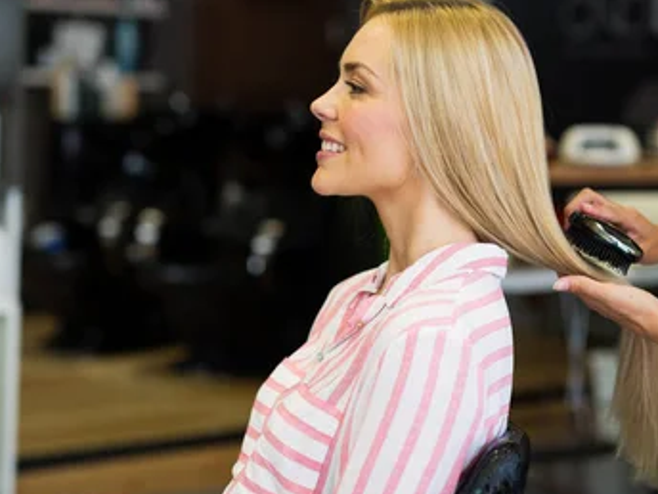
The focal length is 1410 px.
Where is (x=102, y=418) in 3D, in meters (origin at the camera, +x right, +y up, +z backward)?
(-0.83, -0.63, -5.20)

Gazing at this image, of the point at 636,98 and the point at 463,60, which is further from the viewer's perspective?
the point at 636,98

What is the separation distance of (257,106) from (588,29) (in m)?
2.26

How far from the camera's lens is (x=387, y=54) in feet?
4.67

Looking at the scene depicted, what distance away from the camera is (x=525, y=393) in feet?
19.6

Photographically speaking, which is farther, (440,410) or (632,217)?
(632,217)

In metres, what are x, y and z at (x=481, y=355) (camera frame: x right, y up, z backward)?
(0.14, -0.10, -1.33)

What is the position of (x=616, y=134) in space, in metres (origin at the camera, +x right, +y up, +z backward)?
(0.98, 0.38, -4.76)

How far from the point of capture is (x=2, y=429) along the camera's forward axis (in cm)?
356

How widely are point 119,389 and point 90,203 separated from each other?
1700 millimetres

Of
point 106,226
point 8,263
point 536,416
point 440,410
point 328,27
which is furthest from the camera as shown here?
point 328,27

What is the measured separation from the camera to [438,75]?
140cm

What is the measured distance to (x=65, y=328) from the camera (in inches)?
266

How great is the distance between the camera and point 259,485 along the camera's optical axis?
4.70 ft

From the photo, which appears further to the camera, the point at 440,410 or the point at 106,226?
the point at 106,226

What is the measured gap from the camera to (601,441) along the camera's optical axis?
4.87m

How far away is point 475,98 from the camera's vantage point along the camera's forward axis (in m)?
1.39

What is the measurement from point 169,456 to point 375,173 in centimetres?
337

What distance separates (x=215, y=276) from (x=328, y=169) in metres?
4.76

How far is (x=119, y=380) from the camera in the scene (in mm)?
5926

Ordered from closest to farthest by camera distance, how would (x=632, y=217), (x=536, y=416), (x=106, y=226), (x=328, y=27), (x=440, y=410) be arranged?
(x=440, y=410), (x=632, y=217), (x=536, y=416), (x=106, y=226), (x=328, y=27)

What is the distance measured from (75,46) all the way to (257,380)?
8.74ft

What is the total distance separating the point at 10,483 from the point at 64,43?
4544mm
